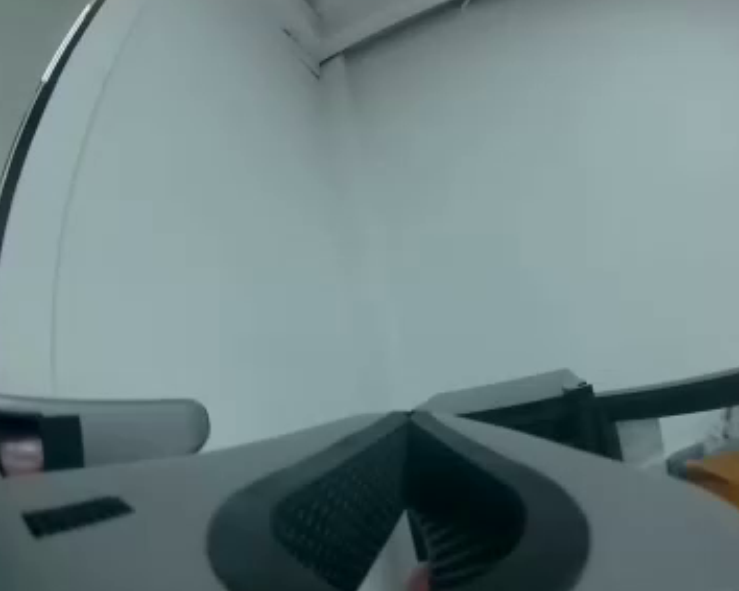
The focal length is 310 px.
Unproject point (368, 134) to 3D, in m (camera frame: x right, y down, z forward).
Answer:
(-0.019, -0.698, 1.275)

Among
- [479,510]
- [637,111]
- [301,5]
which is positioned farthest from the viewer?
[301,5]

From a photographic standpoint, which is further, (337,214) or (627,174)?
(337,214)

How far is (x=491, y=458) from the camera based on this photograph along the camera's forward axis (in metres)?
0.073

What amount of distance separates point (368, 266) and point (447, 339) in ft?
1.316

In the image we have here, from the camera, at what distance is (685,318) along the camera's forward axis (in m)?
0.659

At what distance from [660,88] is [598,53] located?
0.287m

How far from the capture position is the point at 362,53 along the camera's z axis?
1365 mm

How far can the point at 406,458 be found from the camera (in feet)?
0.336

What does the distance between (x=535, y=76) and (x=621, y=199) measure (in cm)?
59.9

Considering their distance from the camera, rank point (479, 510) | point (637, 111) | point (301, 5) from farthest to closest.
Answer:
point (301, 5) > point (637, 111) > point (479, 510)

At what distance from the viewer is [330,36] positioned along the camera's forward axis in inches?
50.30

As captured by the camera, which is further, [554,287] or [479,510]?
[554,287]

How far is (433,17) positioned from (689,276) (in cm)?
157.8

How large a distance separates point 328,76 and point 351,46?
231 mm

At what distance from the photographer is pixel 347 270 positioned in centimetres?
121.6

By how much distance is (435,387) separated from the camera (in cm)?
102.5

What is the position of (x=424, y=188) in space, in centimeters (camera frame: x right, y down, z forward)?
(20.2, -39.8, 112.0)

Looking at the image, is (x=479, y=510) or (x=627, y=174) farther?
(x=627, y=174)

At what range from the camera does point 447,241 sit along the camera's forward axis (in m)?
1.056

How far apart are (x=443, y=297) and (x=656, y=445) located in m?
0.774

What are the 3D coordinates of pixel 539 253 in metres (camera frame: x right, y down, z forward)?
(0.535, -0.127, 0.897)

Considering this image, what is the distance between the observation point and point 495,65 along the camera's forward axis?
1.019m
